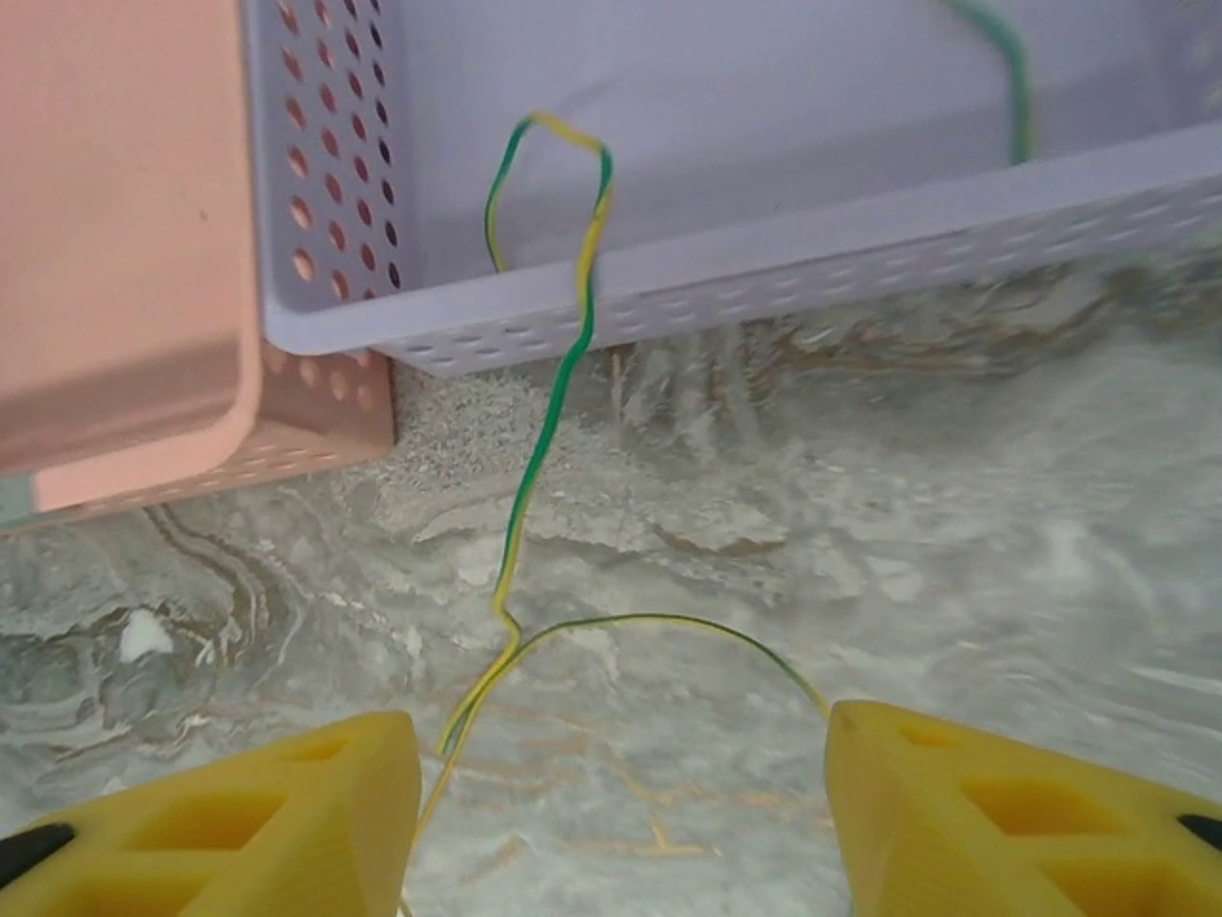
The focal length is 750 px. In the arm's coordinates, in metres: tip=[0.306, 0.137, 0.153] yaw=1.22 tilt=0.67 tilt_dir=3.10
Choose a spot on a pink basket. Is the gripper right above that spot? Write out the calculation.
Pink basket: pixel (117, 232)
Going straight down, the gripper lands at: (726, 662)
Gap right in the image ≈ -0.227 m
Gap up in the image ≈ 0.163 m
Image right, in the arm's axes = (cos(yaw), sin(yaw)) = (cos(1.22), sin(1.22)) = (0.344, 0.939)
Image up, in the arm's axes = (-sin(yaw), cos(yaw)) = (-0.939, 0.344)
Move = gap right * image right + gap up * image up = -0.227 * (0.344, 0.939) + 0.163 * (-0.939, 0.344) = (-0.231, -0.157) m
New position = tip + move = (0.306, 0.137) + (-0.231, -0.157) = (0.075, -0.020) m
Length of the move = sqrt((-0.231)^2 + (-0.157)^2) = 0.279 m
Lined up (within 0.02 m)? 0.279 >= 0.02, so no
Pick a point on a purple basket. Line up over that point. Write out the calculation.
Purple basket: pixel (764, 258)
Going straight down, the gripper lands at: (726, 662)
Gap right in the image ≈ 0.020 m
Gap up in the image ≈ 0.086 m
Image right, in the arm's axes = (cos(yaw), sin(yaw)) = (cos(1.22), sin(1.22)) = (0.344, 0.939)
Image up, in the arm's axes = (-sin(yaw), cos(yaw)) = (-0.939, 0.344)
Move = gap right * image right + gap up * image up = 0.020 * (0.344, 0.939) + 0.086 * (-0.939, 0.344) = (-0.074, 0.048) m
New position = tip + move = (0.306, 0.137) + (-0.074, 0.048) = (0.232, 0.185) m
Length of the move = sqrt((-0.074)^2 + 0.048^2) = 0.088 m
Lined up before moving (within 0.02 m)? 0.088 >= 0.02, so no
